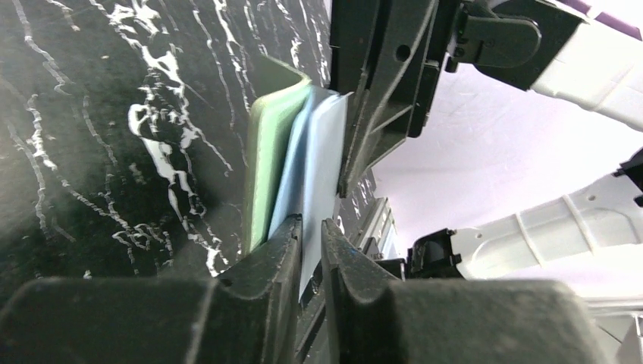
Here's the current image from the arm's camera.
1. Depth difference? the point at 450,255 vs. the point at 202,133. Measure in metres. Round it.
0.18 m behind.
2. Depth difference? the point at 376,150 vs. the point at 117,199. Measure in metres. Round it.
0.03 m behind.
3. Depth difference? the point at 229,86 vs. the point at 368,73. Measure in metres. Round it.
0.11 m behind.
4. Along the viewing direction, how far away is the point at 500,73? Measure in metres. Round it.
I'd estimate 0.26 m.
5. What's the distance between the point at 450,255 and the point at 117,199? Measure in metres. Round it.
Roughly 0.39 m.
